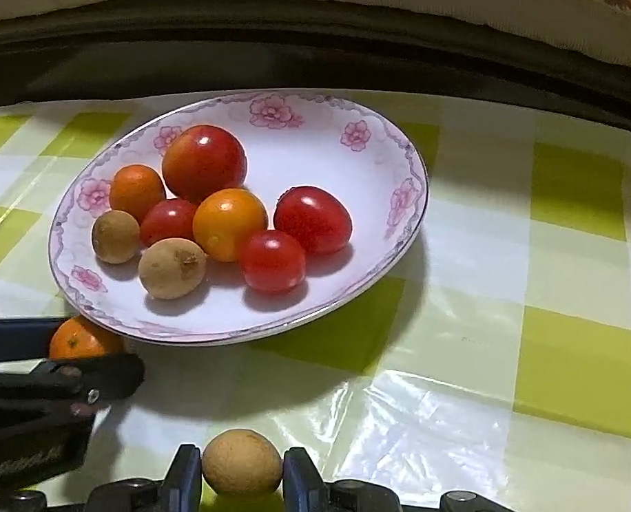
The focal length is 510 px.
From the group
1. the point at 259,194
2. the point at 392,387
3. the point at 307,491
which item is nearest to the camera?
the point at 307,491

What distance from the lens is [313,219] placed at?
0.720ft

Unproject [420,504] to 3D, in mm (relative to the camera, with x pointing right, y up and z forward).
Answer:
(39, -84, 160)

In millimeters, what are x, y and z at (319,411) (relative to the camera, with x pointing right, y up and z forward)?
(2, -58, 188)

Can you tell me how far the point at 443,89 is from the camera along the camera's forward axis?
0.963 feet

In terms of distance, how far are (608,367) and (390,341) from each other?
0.319 ft

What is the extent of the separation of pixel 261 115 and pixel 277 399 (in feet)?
0.581

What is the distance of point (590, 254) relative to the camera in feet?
0.762

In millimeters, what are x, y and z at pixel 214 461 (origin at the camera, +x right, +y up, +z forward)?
(-27, -56, 130)

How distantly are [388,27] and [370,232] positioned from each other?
0.139 m

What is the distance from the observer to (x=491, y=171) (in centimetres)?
27.5

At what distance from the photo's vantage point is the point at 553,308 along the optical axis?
8.40 inches

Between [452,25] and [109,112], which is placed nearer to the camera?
[452,25]

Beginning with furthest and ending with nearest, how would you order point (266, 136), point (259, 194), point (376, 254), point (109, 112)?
point (109, 112)
point (266, 136)
point (259, 194)
point (376, 254)

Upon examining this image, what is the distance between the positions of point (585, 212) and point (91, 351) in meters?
0.252

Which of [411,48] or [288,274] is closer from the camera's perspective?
[288,274]

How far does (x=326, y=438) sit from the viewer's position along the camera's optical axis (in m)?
0.181

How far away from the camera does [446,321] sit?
0.214 metres

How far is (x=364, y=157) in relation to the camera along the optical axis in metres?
0.269

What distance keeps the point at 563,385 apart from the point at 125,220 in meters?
0.207

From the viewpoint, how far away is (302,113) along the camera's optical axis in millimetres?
294

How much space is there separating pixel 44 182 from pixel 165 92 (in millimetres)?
117

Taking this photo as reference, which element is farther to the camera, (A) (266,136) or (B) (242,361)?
(A) (266,136)
